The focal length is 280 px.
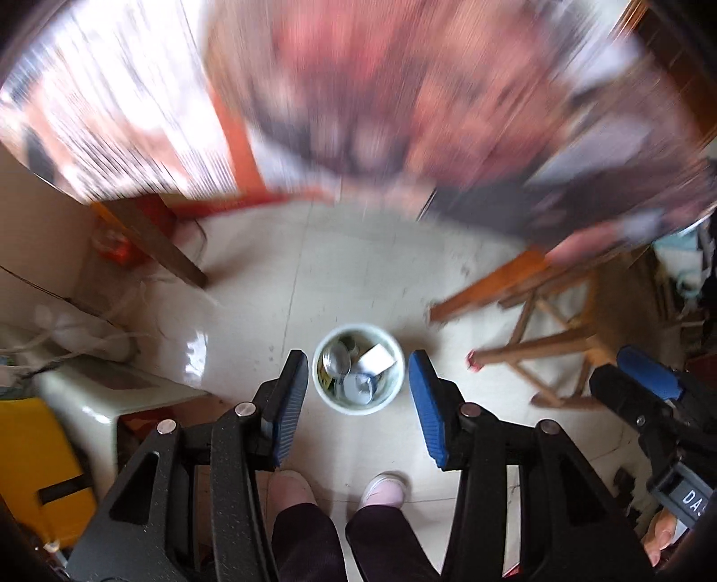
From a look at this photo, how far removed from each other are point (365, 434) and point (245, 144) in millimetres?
691

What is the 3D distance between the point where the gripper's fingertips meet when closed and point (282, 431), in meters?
0.060

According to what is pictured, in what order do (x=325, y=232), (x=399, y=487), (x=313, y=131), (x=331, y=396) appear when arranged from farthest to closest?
(x=325, y=232) → (x=399, y=487) → (x=331, y=396) → (x=313, y=131)

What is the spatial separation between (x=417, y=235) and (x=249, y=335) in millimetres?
578

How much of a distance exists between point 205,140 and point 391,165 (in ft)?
0.430

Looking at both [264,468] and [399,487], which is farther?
[399,487]

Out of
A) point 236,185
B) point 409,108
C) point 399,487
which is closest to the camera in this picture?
point 409,108

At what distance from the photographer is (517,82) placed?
8.9 cm

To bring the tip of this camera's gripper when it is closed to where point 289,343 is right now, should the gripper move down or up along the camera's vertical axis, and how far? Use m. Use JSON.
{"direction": "down", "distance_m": 0.106}

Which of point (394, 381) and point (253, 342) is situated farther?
point (253, 342)

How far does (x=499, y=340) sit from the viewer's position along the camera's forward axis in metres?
0.781

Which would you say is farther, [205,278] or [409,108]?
[205,278]

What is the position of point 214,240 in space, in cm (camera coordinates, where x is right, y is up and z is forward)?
(-42.8, 14.3, 73.1)

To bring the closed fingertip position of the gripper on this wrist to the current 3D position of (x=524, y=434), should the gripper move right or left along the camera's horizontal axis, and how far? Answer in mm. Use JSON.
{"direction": "right", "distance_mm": 52}

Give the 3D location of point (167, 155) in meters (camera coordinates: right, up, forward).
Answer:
(-0.150, 0.105, 0.159)

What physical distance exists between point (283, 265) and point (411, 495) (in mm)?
754

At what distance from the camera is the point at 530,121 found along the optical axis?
10.9 centimetres

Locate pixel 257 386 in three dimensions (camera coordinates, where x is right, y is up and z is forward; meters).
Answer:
(-0.260, -0.250, 0.641)

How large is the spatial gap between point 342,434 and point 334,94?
0.706m

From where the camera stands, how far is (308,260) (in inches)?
29.89

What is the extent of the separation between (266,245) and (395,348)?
466 mm

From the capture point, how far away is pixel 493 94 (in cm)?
10.1

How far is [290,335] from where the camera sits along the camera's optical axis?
0.693 meters

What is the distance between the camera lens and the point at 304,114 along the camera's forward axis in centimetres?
13.2

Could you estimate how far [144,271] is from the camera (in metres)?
0.656

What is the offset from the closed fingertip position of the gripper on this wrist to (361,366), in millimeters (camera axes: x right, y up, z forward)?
(6, -134, 446)

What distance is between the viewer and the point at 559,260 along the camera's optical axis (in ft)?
0.792
